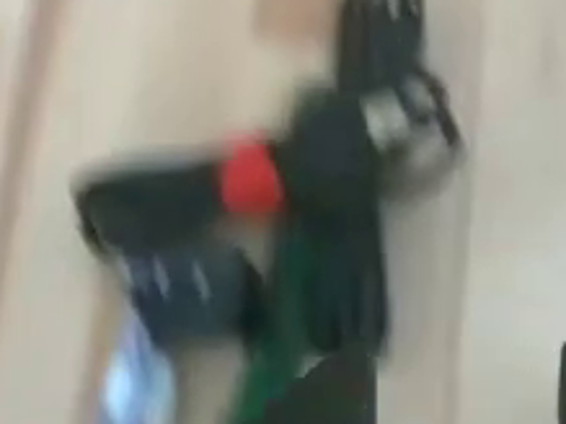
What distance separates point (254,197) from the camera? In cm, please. It's about 27.2 cm away.
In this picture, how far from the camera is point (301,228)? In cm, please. Its depth is about 29.8 cm.
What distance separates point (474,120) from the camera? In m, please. I'd estimate 0.313 m.
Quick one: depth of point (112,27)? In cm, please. I'd say 33.8 cm.
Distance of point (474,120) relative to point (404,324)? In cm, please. roughly 8.2 cm
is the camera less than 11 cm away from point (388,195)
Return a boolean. false
